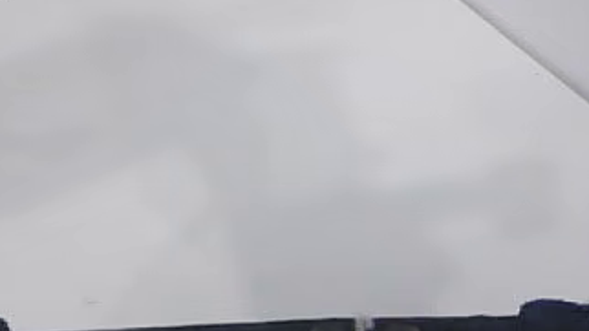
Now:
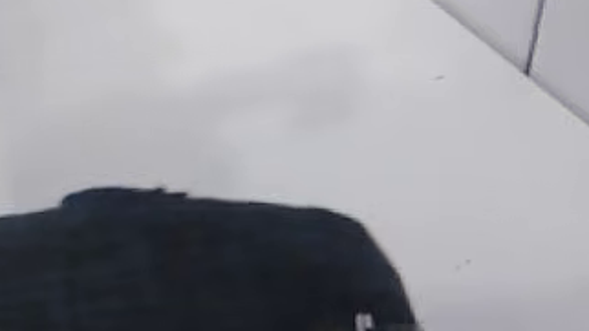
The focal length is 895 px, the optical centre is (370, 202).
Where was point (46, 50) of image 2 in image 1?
[261, 151]
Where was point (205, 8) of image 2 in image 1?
[402, 118]
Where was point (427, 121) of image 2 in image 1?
out of view
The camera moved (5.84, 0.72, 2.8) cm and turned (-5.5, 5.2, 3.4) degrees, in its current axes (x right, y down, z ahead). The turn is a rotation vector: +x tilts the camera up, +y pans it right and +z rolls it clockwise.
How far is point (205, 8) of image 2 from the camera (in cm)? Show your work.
Same point in image 1: (402, 118)
Lens distortion: small
With the camera's turn undone = (402, 118) rotated by (5.5, -5.2, -3.4) degrees = (313, 31)
Disparity in x = 313 − 205 = 108 px
Pixels from centre = 313 − 370 = -57 px
Depth = (focal length × move right − pixels from centre × move ahead) / disparity = (895 × 5.84 − (-57) × 2.8) / 108 = (5226.8 − (-159.6)) / 108 = 5386.4 / 108 = 49.9 cm
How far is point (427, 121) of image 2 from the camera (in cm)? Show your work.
Same point in image 1: out of view, so can't triangulate
Depth ≈ 44.5 cm
